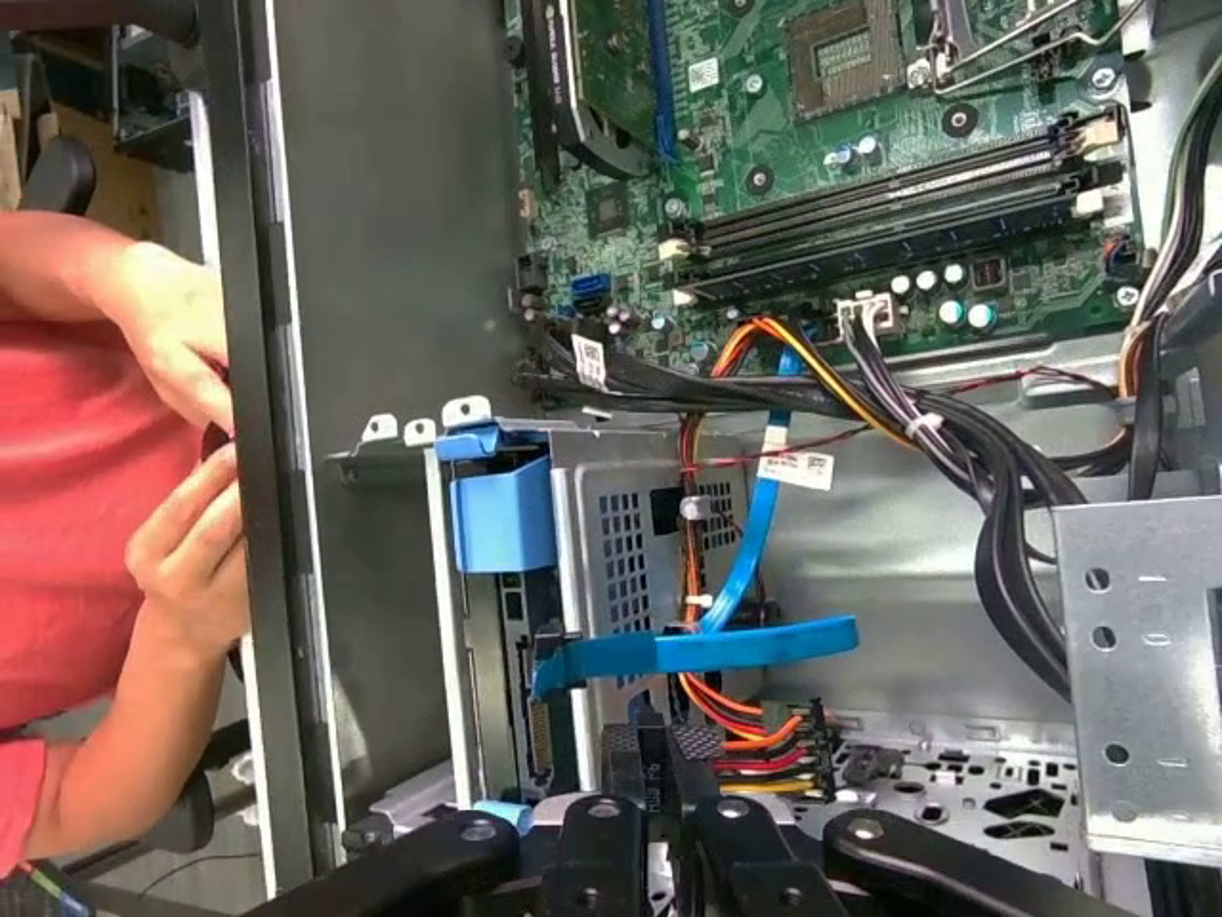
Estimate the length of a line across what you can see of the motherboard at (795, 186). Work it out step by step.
Actual size ≈ 25.0 cm
Edge pixels: (520, 186), (1127, 186)
Size in the image = 1127 - 520 = 607 px
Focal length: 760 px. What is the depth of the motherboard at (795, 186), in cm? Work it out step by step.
Distance from the camera = focal length · actual size / size in the image = 760 · 25.0 / 607 = 31.3 cm
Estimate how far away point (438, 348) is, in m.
0.305
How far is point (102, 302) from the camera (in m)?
0.505
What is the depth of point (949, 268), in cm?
26.3
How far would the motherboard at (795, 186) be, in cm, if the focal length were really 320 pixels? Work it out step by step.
Distance from the camera = focal length · actual size / size in the image = 320 · 25.0 / 607 = 13.2 cm
